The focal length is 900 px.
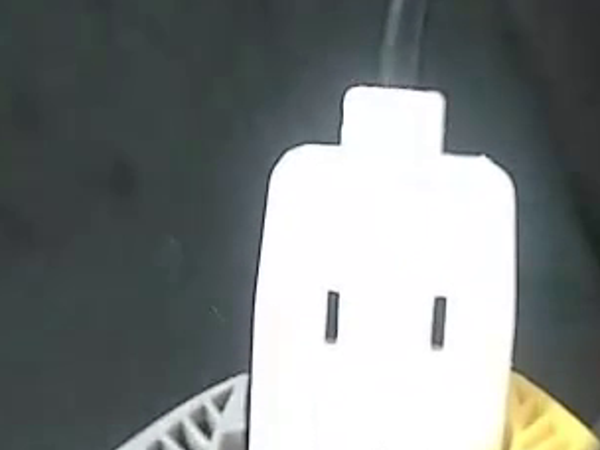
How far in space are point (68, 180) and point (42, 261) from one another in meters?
0.03

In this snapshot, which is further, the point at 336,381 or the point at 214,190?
the point at 214,190

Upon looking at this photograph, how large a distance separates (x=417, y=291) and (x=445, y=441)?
1.9cm

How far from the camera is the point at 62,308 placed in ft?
0.94

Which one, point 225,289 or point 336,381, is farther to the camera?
point 225,289

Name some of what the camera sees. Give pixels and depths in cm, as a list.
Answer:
- white outlet socket (379, 314): 11.2 cm

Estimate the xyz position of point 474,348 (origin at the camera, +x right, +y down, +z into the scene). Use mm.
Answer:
(22, 15, 110)

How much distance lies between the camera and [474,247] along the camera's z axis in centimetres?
11.1

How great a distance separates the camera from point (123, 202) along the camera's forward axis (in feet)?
0.93

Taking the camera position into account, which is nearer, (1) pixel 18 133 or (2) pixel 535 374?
(2) pixel 535 374

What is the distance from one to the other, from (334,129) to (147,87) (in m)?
0.06

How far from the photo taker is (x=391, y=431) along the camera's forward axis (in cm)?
11.0

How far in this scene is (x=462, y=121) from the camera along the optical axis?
260 millimetres

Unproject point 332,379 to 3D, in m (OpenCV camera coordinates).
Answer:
(0.004, 0.019, 0.112)

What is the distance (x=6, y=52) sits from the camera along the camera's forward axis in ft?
0.96

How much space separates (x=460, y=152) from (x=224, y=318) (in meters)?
0.09

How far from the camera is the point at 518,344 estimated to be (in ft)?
0.84

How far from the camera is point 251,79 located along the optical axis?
275mm
